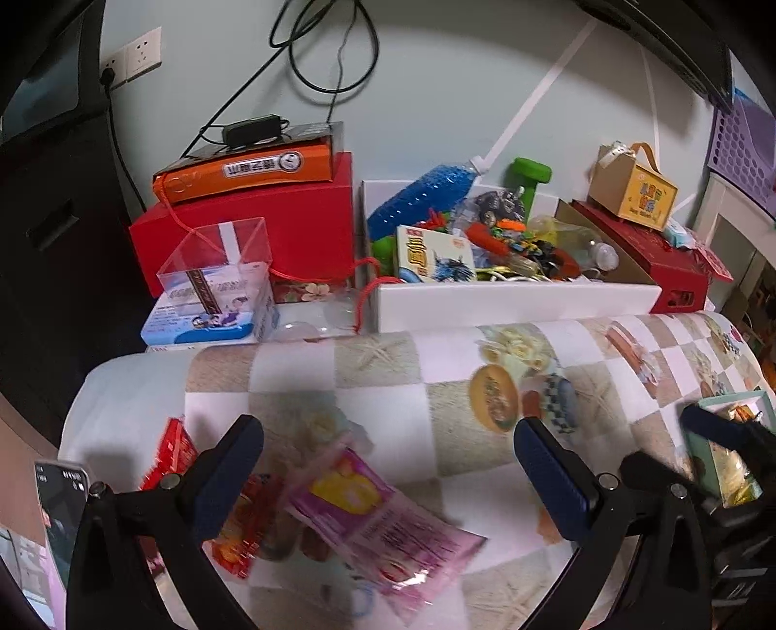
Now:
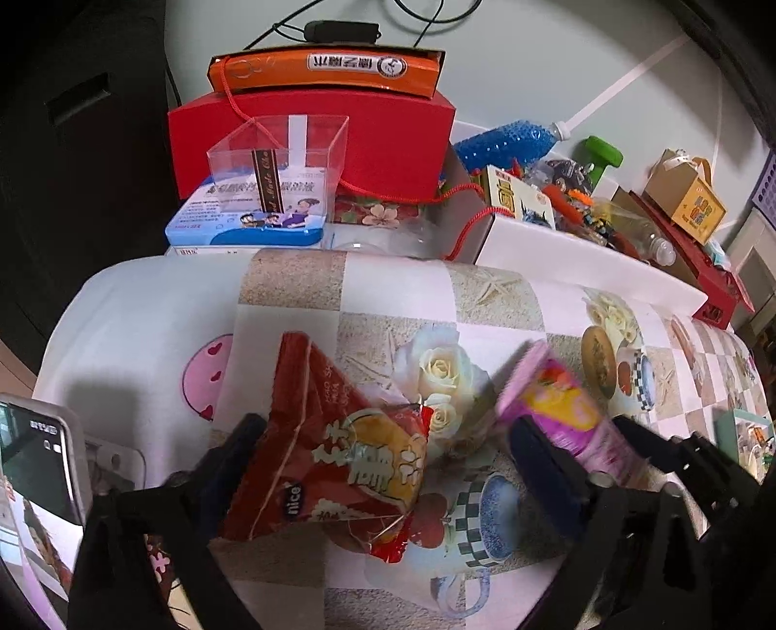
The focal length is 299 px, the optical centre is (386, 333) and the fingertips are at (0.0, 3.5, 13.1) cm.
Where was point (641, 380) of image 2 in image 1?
[558, 404]
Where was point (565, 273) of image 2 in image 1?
[471, 315]
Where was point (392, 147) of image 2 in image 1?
[305, 234]
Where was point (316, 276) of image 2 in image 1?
[233, 368]
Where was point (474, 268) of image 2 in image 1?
[361, 338]
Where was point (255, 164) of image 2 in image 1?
[192, 280]
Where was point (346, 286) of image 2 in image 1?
[253, 373]
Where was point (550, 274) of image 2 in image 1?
[455, 320]
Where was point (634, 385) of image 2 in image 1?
[547, 411]
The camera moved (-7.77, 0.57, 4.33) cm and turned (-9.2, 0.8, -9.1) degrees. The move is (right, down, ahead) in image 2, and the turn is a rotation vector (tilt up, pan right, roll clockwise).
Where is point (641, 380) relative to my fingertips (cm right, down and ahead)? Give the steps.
Match in image 1: (558, 404)
Lens distortion: too large to triangulate
Depth by eye: about 16.8 cm
Right of the camera: about 20.0 cm
Down from the camera: about 3.7 cm
Offset = (right, down, depth) - fingertips = (20.0, 3.7, 16.8) - (0.0, 3.5, 13.1) = (20.0, 0.2, 3.7) cm
Would closing now pinch that exact spot? no
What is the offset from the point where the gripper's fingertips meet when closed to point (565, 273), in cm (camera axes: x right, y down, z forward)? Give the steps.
Match in image 1: (471, 315)
Lens distortion: too large to triangulate
Depth by eye: about 21.9 cm
Right of the camera: about 15.3 cm
Down from the camera: about -5.2 cm
Offset = (right, down, depth) - fingertips = (15.3, -5.2, 21.9) - (0.0, 3.5, 13.1) = (15.3, -8.7, 8.8) cm
Would closing now pinch that exact spot? no
